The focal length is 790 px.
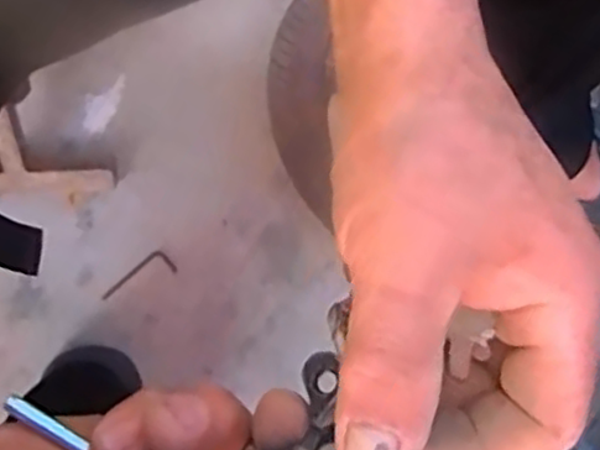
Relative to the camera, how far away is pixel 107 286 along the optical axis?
0.799 m

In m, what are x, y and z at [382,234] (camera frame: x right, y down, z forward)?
(0.021, 0.002, 0.201)

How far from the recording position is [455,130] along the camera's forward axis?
20.6 centimetres

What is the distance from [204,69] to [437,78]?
2.135 ft

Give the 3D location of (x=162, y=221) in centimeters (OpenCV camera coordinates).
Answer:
(-13.8, -0.5, 80.3)

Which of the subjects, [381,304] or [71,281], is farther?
[71,281]

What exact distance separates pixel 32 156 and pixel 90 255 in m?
0.114

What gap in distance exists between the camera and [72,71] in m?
0.819

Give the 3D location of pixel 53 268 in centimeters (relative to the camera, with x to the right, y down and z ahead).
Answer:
(-24.4, 4.2, 80.0)

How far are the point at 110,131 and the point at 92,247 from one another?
0.391 feet

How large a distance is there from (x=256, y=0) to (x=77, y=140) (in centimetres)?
24.0

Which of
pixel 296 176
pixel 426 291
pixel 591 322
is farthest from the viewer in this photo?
pixel 296 176

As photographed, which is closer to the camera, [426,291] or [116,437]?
[426,291]

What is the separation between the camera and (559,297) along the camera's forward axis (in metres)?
0.212

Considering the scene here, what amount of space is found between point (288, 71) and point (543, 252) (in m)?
0.549

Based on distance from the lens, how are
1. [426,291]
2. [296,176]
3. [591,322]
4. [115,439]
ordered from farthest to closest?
[296,176], [115,439], [591,322], [426,291]

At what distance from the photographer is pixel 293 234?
0.799 meters

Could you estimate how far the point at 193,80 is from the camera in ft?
2.728

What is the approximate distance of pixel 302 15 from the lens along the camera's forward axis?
2.413 feet

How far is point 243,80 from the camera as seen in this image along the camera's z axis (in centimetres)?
83.4

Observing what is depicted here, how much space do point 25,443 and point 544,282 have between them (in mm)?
160

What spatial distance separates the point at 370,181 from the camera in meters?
0.205

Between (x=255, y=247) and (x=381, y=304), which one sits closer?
(x=381, y=304)
